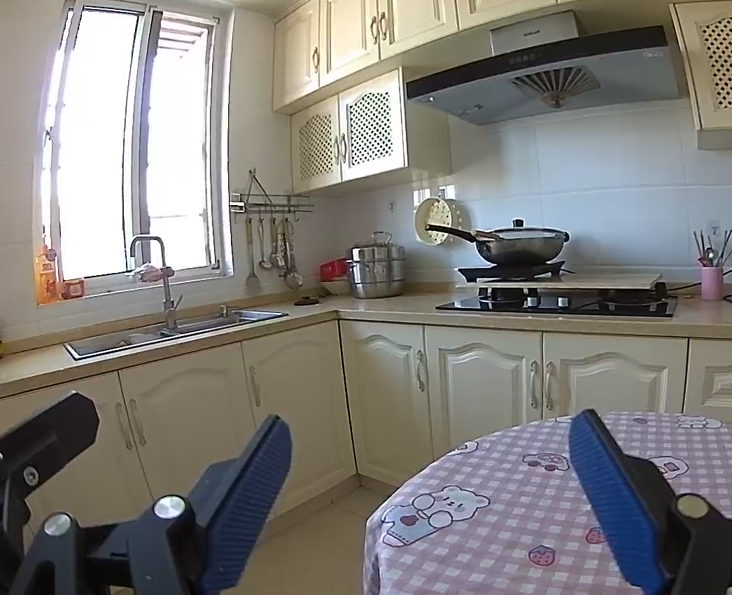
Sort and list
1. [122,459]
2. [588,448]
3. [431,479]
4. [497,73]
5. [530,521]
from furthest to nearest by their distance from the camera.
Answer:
[497,73], [122,459], [431,479], [530,521], [588,448]

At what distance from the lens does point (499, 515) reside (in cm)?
41.4

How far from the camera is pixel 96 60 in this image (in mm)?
1506

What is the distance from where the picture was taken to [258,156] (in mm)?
2040

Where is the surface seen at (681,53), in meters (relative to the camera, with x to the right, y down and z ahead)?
(0.933, -0.774, 0.906)

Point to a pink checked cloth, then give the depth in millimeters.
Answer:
(495, 566), 332 millimeters

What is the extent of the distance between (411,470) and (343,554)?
419mm

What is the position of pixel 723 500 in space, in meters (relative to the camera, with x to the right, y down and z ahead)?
(0.387, 0.230, 0.316)

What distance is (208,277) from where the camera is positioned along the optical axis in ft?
6.252

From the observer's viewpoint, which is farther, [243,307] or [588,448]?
[243,307]

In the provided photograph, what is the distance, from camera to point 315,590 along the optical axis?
111.8 centimetres

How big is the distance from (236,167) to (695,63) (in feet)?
6.331

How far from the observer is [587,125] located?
142.8 centimetres

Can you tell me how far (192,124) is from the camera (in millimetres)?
1945

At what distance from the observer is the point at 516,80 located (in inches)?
47.99

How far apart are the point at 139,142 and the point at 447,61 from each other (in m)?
1.378

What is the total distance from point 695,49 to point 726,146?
1.236 ft

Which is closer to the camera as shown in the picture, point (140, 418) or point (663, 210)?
point (140, 418)
